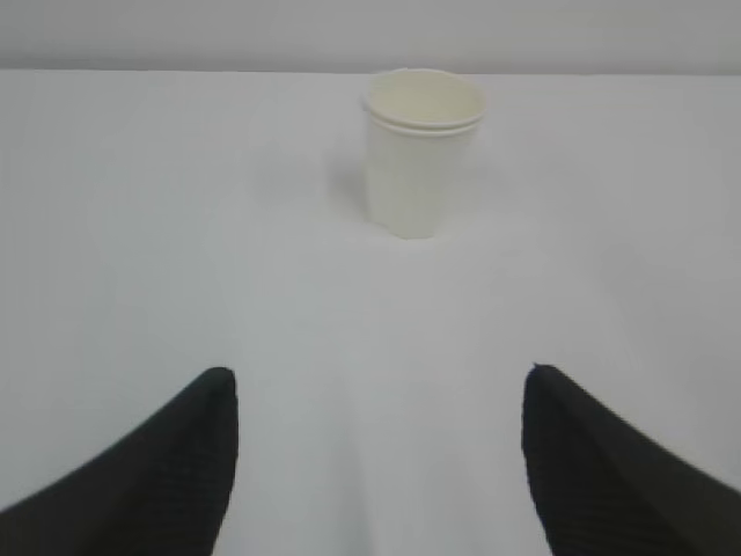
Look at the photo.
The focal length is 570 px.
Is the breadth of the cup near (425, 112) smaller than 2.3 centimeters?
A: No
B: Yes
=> A: No
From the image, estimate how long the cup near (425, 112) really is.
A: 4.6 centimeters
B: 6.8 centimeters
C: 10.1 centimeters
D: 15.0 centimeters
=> C: 10.1 centimeters
